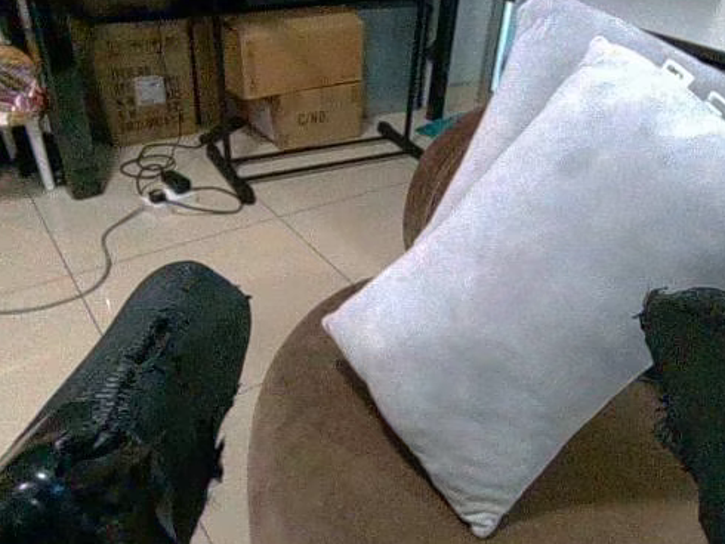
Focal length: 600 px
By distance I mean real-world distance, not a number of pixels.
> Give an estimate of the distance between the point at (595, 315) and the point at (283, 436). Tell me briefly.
About 35.4cm, straight-line.
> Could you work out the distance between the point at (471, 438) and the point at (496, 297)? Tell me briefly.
About 12.5cm apart.
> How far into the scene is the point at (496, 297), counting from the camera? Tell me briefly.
Depth: 51.0cm.
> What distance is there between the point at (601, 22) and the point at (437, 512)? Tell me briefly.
Straight line: 53.1cm.
